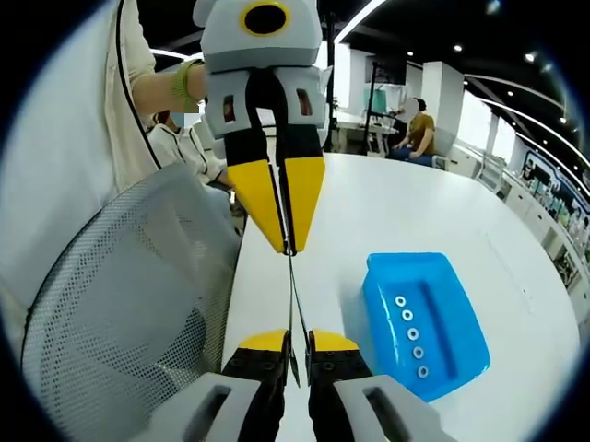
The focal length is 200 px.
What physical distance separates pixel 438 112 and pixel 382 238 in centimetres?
363.3

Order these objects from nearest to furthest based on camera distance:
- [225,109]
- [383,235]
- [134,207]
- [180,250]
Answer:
[225,109], [134,207], [180,250], [383,235]

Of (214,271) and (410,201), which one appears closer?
(214,271)

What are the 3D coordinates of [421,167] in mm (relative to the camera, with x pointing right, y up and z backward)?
(534, 290, -680)

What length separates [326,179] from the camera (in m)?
0.49

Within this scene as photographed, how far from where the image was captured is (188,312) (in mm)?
184

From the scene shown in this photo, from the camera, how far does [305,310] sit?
210mm

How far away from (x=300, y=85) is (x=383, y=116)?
1879 millimetres

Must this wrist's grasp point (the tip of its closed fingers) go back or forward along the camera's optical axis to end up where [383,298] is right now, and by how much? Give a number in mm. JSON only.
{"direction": "forward", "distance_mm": 42}

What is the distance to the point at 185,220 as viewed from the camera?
8.63 inches

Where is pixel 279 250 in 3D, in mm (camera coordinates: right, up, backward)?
(-9, -8, -92)

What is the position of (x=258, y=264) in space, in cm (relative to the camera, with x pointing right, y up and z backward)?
(-5.4, -4.2, -26.1)

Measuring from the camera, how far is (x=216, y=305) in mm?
217

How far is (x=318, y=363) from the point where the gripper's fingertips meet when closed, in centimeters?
6.0

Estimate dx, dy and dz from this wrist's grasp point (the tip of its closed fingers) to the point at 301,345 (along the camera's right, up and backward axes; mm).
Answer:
(0, -53, -51)

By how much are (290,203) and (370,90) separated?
2024 millimetres

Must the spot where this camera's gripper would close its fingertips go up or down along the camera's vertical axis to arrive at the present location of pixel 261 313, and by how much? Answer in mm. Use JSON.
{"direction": "down", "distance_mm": 28}

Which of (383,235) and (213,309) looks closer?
(213,309)

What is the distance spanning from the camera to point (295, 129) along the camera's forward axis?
3.57 inches

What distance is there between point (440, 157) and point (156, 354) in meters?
2.33

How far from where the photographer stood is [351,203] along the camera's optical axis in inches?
15.64

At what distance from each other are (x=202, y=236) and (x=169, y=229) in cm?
5.4

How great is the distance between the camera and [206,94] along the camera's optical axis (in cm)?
8.5

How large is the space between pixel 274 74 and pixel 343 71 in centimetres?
434.5

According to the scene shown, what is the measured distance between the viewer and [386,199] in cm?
42.1

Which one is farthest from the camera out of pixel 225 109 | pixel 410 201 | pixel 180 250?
pixel 410 201

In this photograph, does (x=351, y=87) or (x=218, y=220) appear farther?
(x=351, y=87)
